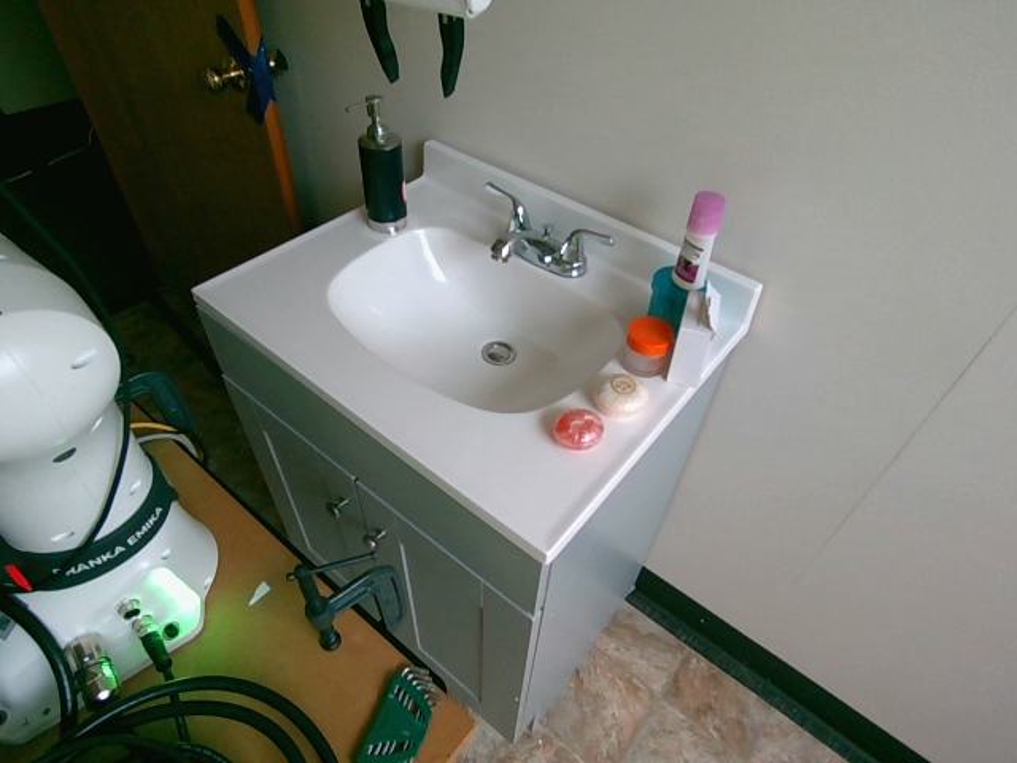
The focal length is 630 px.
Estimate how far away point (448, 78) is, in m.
0.808
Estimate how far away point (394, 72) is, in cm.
84.8
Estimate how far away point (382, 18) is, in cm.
79.0
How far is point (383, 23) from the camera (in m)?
0.795
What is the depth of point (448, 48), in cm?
77.5
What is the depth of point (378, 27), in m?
0.802
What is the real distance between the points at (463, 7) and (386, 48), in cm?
14.3
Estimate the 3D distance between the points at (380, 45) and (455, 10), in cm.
13.9
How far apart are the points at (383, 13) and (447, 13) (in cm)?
10.4
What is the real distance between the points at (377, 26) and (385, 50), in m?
0.029
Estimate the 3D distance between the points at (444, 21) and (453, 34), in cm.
1.8
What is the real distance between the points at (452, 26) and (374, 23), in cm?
11.8
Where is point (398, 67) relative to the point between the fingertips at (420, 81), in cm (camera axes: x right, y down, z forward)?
-3.2, -2.4, 1.0
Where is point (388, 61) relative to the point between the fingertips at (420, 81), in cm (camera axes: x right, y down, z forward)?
-4.0, -2.2, -1.1
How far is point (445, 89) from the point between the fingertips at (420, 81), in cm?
4.8
